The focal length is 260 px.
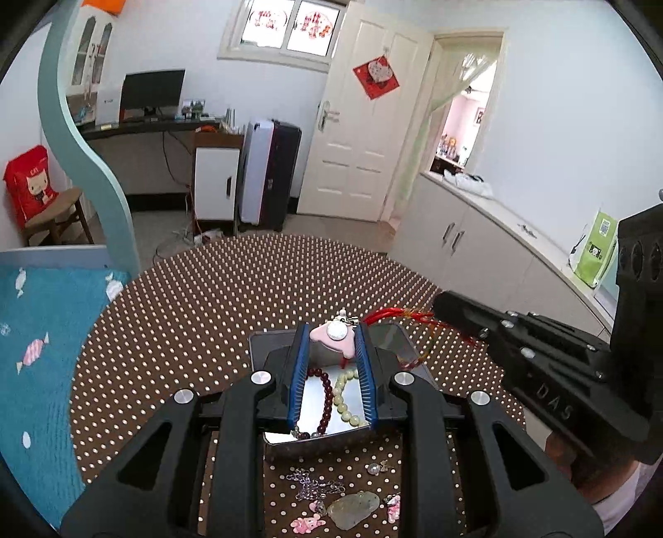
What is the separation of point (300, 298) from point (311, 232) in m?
1.73

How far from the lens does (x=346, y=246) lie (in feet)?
1.57

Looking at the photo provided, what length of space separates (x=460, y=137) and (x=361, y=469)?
523.9cm

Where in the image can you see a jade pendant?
[352,509]

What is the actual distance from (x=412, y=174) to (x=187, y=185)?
6.754 feet

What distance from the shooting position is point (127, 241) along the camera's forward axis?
21.72 inches

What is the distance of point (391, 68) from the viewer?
1.60 meters

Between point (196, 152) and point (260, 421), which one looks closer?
point (260, 421)

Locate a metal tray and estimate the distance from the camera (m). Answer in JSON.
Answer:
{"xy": [257, 343], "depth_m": 0.197}

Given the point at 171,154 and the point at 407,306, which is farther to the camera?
the point at 171,154

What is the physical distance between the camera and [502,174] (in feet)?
3.95

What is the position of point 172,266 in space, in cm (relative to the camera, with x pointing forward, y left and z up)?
(32.1, 23.4, 0.0)

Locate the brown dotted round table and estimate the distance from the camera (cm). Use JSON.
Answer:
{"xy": [206, 311], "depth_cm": 27.8}

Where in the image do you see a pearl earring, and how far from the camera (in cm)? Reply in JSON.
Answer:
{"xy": [375, 469], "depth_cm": 16.7}

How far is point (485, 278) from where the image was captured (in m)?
0.90

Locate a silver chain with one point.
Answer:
(314,486)

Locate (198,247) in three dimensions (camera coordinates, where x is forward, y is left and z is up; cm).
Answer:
(37.2, 21.7, 3.1)

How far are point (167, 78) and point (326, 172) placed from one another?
5.149 feet

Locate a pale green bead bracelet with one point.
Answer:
[343,406]

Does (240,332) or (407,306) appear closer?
(240,332)

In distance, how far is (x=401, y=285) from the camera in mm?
418

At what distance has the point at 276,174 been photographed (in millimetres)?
1598

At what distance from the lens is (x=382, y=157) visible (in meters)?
2.11
